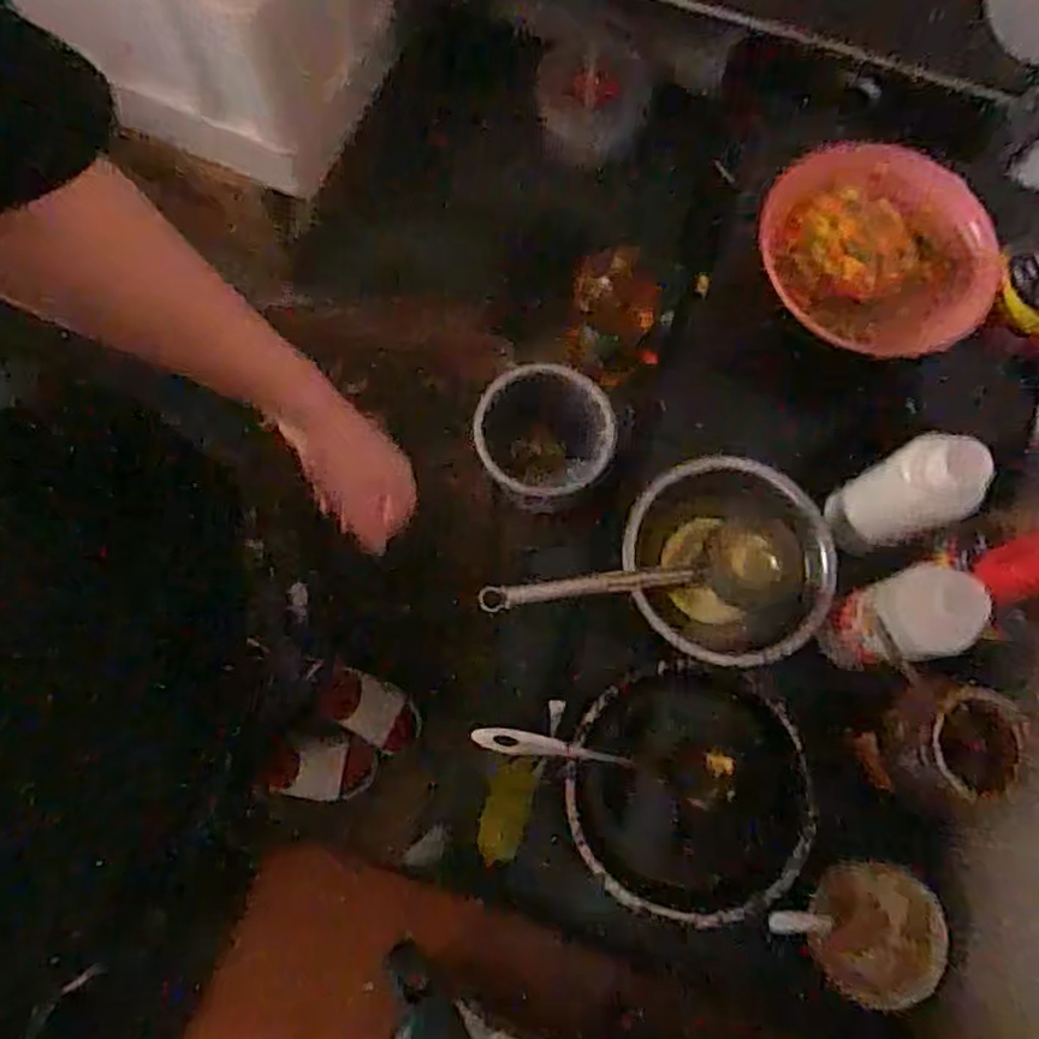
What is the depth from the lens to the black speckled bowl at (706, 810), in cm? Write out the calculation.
Opposite edges: (691, 662), (691, 926)
Real size across the view ≈ 24.6 cm
Apparent size = 926 - 662 = 264 px
Focal length ≈ 780 px
Distance = focal length * real size / apparent size = 780 * 24.6 / 264 = 72.7 cm
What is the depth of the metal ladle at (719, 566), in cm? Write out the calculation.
Opposite edges: (481, 590), (794, 588)
Real size across the view ≈ 29.2 cm
Apparent size = sqrt((794 - 481)^2 + (590 - 588)^2) = 313 px
Distance = focal length * real size / apparent size = 780 * 29.2 / 313 = 72.8 cm
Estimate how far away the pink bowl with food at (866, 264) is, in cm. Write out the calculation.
Opposite edges: (759, 252), (1002, 252)
Real size across the view ≈ 26.3 cm
Apparent size = 1002 - 759 = 243 px
Distance = focal length * real size / apparent size = 780 * 26.3 / 243 = 84.4 cm
